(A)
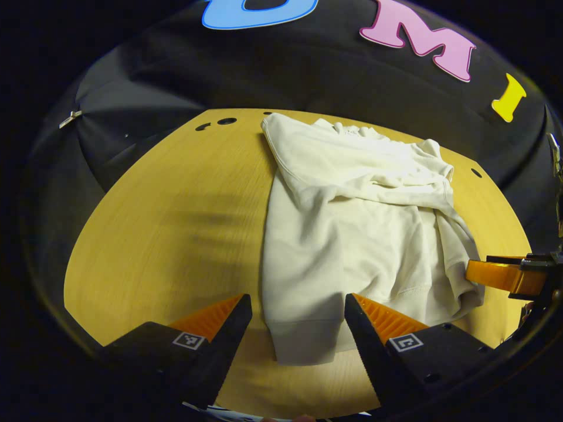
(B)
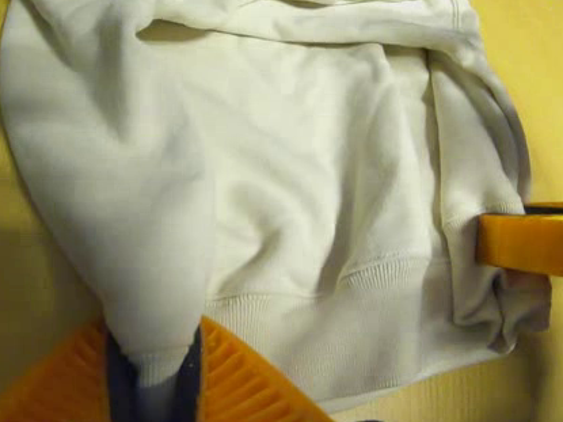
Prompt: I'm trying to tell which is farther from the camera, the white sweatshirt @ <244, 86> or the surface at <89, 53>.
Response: The white sweatshirt @ <244, 86>.

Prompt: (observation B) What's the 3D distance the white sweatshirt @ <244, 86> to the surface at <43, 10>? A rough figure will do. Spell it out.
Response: One hundred thirteen millimetres.

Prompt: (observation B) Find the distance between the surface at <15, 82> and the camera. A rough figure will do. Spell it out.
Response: One hundred fifty-seven millimetres.

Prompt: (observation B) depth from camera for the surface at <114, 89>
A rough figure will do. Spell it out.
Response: One hundred sixty-three millimetres.

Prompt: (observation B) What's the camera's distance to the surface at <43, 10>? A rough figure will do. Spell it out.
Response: One hundred seventy-two millimetres.

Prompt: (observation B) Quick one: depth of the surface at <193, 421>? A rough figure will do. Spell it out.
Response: Ninety-one millimetres.

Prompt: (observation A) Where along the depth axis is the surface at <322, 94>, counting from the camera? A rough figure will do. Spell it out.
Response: Four hundred twenty-seven millimetres.

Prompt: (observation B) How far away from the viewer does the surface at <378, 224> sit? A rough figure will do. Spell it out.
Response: One hundred seventy-nine millimetres.

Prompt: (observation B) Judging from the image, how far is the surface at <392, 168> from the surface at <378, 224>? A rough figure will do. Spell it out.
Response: Thirty-two millimetres.

